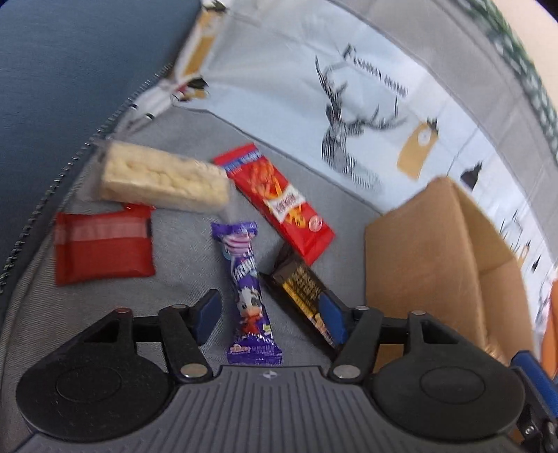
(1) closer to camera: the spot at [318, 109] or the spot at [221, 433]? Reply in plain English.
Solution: Of the spot at [318, 109] and the spot at [221, 433], the one in front from the camera's view is the spot at [221, 433].
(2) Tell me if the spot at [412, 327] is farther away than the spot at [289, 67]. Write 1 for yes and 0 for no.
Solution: 0
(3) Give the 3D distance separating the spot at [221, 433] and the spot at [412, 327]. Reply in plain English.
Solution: As the crow flies, the spot at [221, 433] to the spot at [412, 327] is 69 millimetres.
